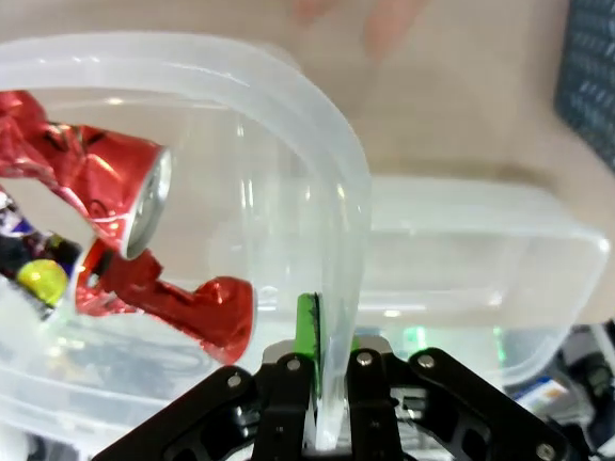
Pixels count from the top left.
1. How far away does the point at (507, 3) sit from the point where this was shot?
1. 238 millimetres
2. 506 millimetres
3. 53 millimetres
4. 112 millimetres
1
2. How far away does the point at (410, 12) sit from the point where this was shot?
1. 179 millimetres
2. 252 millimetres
2
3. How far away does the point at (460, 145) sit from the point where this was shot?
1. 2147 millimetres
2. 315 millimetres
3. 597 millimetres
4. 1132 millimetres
2
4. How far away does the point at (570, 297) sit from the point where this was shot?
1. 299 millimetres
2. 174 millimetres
1
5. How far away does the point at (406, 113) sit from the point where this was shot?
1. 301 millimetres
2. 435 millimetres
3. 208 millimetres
1
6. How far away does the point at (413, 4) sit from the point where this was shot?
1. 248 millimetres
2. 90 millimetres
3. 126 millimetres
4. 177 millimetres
1
